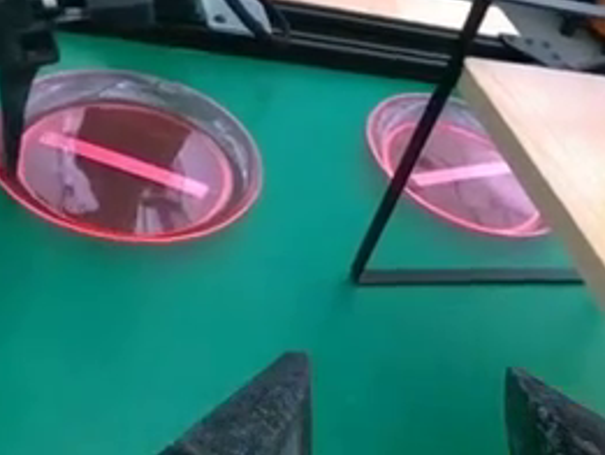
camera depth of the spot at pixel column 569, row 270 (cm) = 47.3
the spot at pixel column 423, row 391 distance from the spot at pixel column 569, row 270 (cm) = 16.0
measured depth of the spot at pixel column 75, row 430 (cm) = 30.3
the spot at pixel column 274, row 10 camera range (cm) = 56.5
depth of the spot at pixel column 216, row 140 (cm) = 45.9
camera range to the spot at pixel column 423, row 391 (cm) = 37.0
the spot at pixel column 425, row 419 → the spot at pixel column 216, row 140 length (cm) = 20.8
